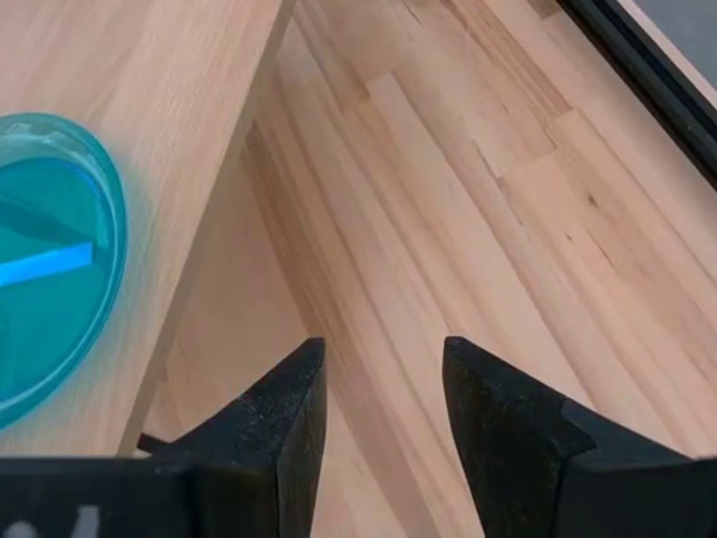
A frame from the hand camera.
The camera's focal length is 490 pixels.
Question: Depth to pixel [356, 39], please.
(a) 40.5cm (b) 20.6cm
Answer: a

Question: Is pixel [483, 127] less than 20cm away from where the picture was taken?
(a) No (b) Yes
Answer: a

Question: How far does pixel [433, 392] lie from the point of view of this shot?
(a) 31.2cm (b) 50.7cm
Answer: a

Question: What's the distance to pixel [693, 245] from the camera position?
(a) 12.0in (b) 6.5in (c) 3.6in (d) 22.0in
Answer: a

